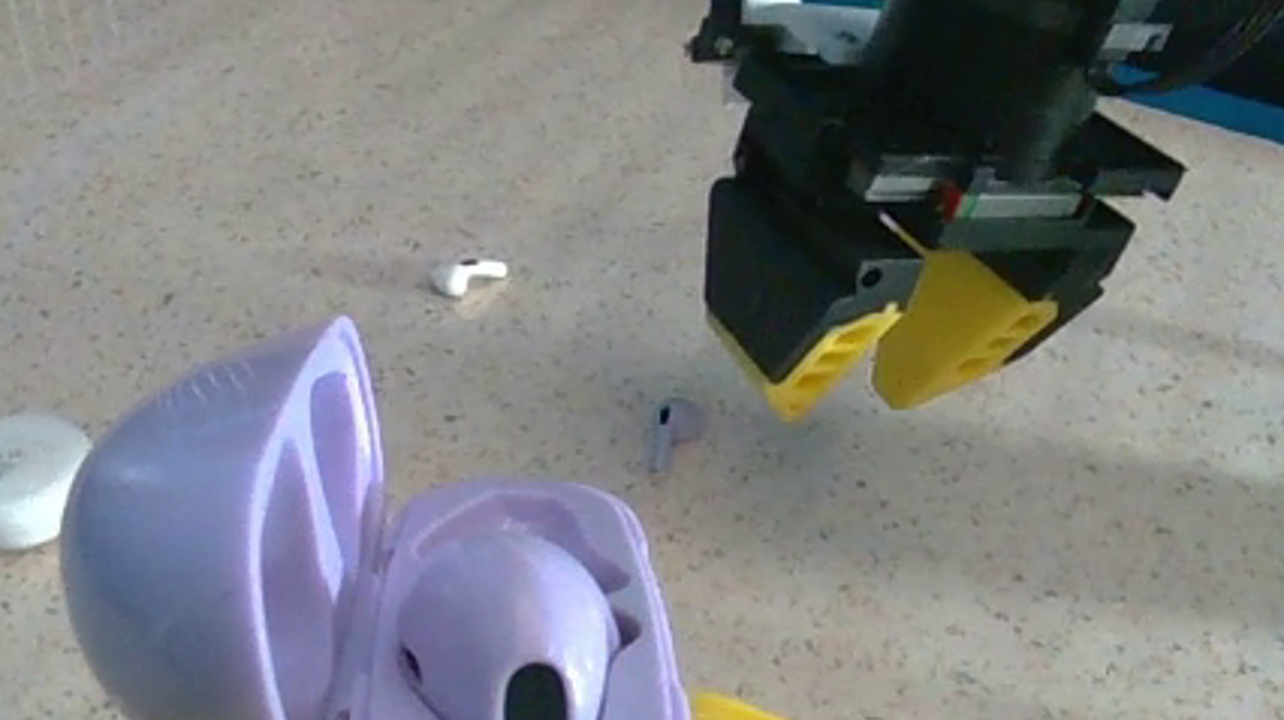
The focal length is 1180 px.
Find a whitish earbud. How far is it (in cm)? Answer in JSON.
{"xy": [507, 625], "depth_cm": 6.6}
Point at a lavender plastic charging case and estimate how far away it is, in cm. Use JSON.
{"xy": [239, 576], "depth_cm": 5.9}
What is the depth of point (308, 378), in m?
0.081
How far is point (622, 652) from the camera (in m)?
0.074
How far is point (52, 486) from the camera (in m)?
0.363
